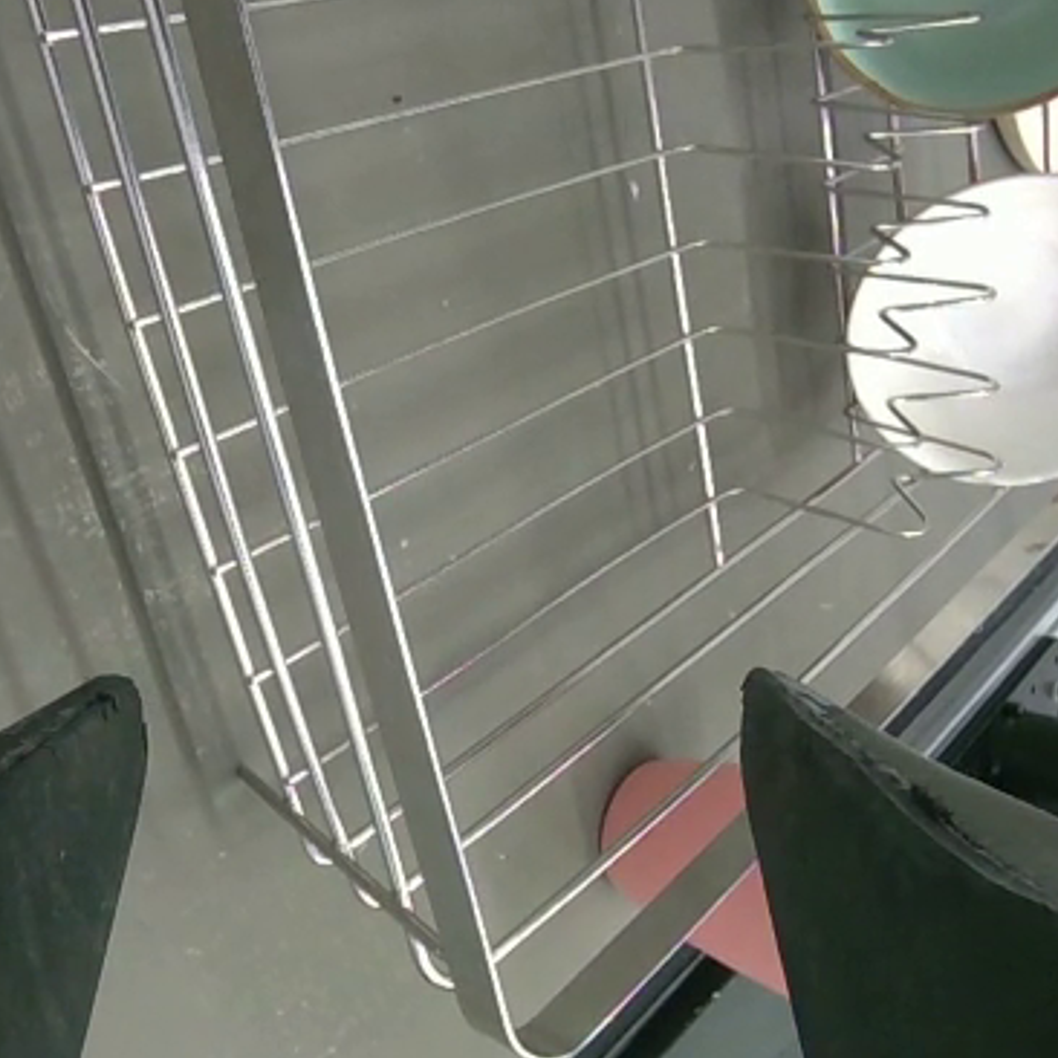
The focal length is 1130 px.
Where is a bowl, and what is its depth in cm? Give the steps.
Position in the image: (1056, 281)
Endpoints: (1023, 177), (1023, 484)
Apparent size = 484 - 177 = 307 px
Real size: about 11.1 cm
Depth = focal length * real size / apparent size = 1130 * 11.1 / 307 = 40.9 cm
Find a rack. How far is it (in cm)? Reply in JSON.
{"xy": [484, 585], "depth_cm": 36.4}
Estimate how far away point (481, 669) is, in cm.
36.8
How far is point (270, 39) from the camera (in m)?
0.285
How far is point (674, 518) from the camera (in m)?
0.430
